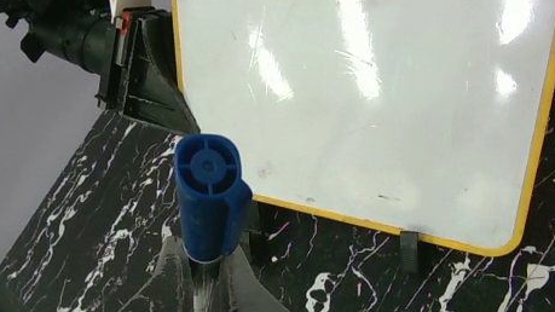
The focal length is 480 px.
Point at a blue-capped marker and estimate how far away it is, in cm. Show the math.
Pixel: (214, 194)
Opposite edges: (178, 201), (252, 193)
Size in the image = sqrt((252 - 178)**2 + (201 - 193)**2) = 74 px
Physical size ~ 1.6 cm
Depth = focal length * physical size / size in the image = 480 * 1.6 / 74 = 10.4 cm
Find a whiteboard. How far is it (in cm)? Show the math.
Pixel: (375, 71)
Opposite edges: (174, 11), (552, 91)
Size in the image = sqrt((552 - 174)**2 + (91 - 11)**2) = 386 px
Physical size ~ 29.4 cm
Depth = focal length * physical size / size in the image = 480 * 29.4 / 386 = 36.6 cm
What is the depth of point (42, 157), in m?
0.82
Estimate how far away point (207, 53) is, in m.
0.42
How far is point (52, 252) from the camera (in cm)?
68.8
